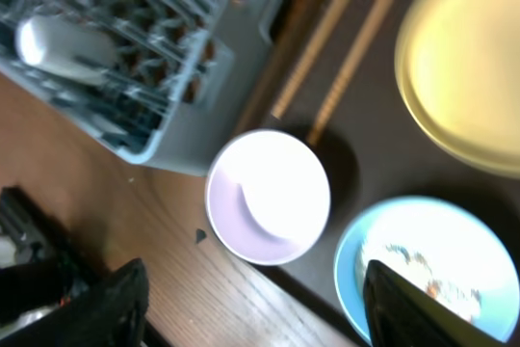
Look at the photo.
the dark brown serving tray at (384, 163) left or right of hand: right
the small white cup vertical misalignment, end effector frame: up: 6.2 centimetres
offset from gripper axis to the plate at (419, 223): right: 13.5 centimetres, then down: 7.1 centimetres
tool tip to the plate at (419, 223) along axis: 14.2 centimetres
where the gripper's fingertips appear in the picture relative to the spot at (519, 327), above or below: above
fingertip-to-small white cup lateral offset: left: 23.0 centimetres
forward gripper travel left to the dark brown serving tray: 19.3 centimetres
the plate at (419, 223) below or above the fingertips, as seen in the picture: above
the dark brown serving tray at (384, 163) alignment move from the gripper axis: right: 12.0 centimetres, then down: 4.0 centimetres
